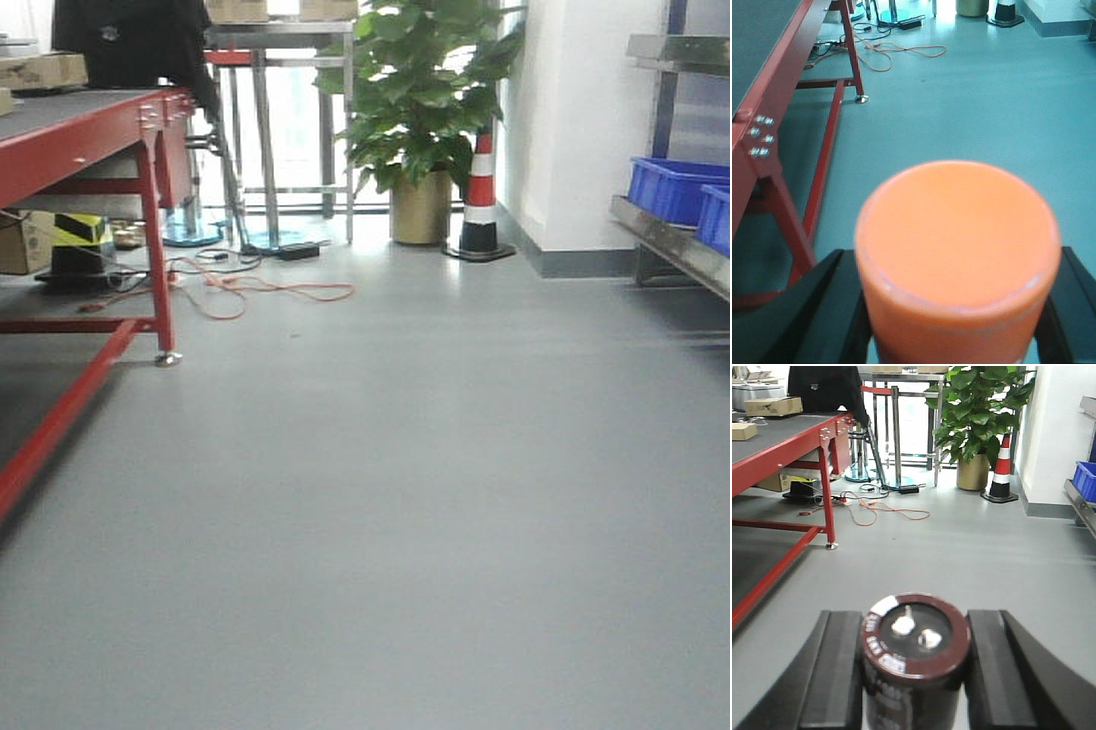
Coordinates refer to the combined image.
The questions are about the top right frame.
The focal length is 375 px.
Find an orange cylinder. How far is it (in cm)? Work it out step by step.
Pixel: (959, 243)
Edge pixels: (857, 262), (1059, 262)
Size in pixels = 1059 - 857 = 202 px
Actual size ≈ 4.4 cm
Distance from the camera = focal length × actual size / size in pixels = 375 × 4.4 / 202 = 8.2 cm
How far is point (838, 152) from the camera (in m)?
1.797
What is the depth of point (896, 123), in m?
1.975
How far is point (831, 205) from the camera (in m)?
1.544
